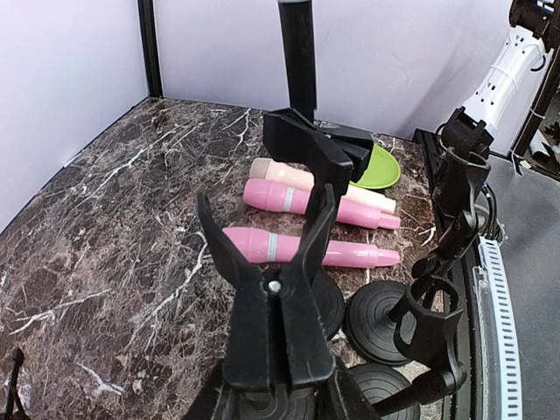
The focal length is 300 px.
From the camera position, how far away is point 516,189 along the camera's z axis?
533 mm

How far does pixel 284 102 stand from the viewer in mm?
735

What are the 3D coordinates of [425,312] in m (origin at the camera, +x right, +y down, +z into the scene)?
(0.084, 0.056, 0.144)

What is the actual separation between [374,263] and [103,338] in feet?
1.142

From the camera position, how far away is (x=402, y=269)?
383mm

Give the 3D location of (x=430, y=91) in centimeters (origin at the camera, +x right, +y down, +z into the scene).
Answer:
(37.1, -28.1, 60.0)

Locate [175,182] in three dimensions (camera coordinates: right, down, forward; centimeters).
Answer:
(-16.4, -4.9, 48.7)

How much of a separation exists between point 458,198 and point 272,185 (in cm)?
26.7

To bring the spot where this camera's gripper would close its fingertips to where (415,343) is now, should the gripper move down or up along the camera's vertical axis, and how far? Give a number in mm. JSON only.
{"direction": "down", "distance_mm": 26}

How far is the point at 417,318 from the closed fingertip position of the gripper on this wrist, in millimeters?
96

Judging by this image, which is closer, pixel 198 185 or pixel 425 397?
pixel 425 397

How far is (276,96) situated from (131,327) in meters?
0.625

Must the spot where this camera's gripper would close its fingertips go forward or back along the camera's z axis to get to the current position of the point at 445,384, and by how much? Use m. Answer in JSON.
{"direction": "forward", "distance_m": 0.041}

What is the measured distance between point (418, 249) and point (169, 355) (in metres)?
0.365

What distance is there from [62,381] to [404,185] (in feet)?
1.963

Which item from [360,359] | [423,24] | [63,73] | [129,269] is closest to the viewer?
[360,359]

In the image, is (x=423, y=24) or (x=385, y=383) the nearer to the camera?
(x=385, y=383)

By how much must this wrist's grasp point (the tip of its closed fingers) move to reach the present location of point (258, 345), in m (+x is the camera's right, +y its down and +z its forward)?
(-0.006, -0.019, -0.019)

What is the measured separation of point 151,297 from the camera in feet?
1.110

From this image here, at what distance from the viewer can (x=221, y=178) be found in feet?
1.633

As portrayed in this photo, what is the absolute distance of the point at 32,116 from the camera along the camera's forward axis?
0.423 meters

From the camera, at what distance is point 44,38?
0.383 meters

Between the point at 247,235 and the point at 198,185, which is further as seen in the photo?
the point at 198,185

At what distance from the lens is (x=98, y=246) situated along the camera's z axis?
15.07 inches

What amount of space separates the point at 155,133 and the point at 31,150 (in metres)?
0.268

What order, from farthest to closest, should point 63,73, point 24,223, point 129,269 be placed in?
point 63,73 > point 24,223 > point 129,269

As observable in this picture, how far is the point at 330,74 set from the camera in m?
0.650
